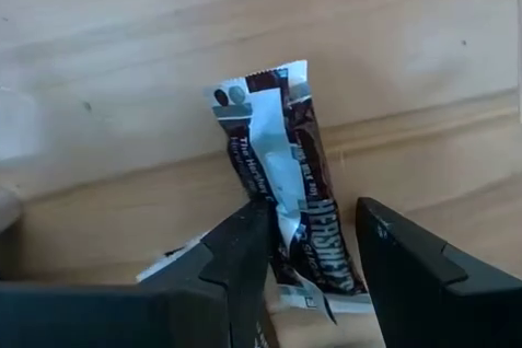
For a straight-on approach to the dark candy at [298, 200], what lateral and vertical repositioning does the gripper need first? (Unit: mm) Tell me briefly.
Shift 6 mm left and 12 mm up.
